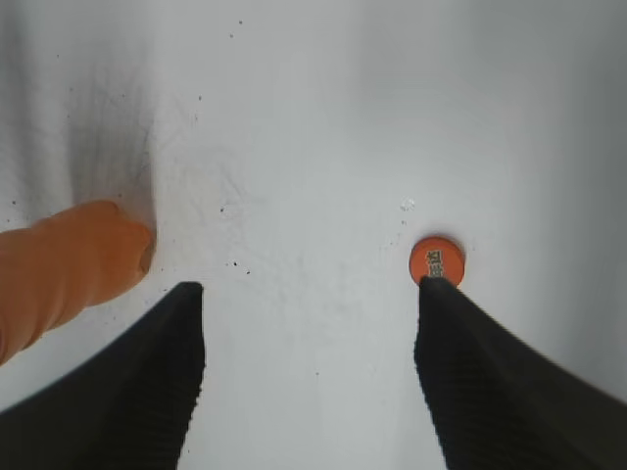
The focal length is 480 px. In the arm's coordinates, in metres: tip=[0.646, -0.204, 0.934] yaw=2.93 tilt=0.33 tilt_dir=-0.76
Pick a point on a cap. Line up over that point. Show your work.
Cap: at (437, 258)
Spot straight below the gripper: (384, 194)
Gap right in the image ≈ 0.031 m
Gap up in the image ≈ -0.030 m
Image right, in the arm's axes = (cos(yaw), sin(yaw)) = (cos(2.93), sin(2.93)) = (-0.978, 0.210)
Image up, in the arm's axes = (-sin(yaw), cos(yaw)) = (-0.210, -0.978)
Move = gap right × image right + gap up × image up = 0.031 × (-0.978, 0.210) + (-0.030) × (-0.210, -0.978) = (-0.024, 0.036) m
Target = tip + move = (0.646, -0.204) + (-0.024, 0.036) = (0.622, -0.168) m
Length of the move = √((-0.024)² + 0.036²) = 0.043 m
Lined up before moving (within 0.02 m)? 0.043 ≥ 0.02, so no
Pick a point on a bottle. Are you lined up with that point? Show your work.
Bottle: at (60, 269)
Spot straight below the gripper: (384, 194)
Gap right in the image ≈ -0.152 m
Gap up in the image ≈ -0.032 m
Image right, in the arm's axes = (cos(yaw), sin(yaw)) = (cos(2.93), sin(2.93)) = (-0.978, 0.210)
Image up, in the arm's axes = (-sin(yaw), cos(yaw)) = (-0.210, -0.978)
Move = gap right × image right + gap up × image up = -0.152 × (-0.978, 0.210) + (-0.032) × (-0.210, -0.978) = (0.155, -0.001) m
Target = tip + move = (0.646, -0.204) + (0.155, -0.001) = (0.801, -0.205) m
Length of the move = √(0.155² + (-0.001)²) = 0.155 m
Lined up (within 0.02 m)? 0.155 ≥ 0.02, so no
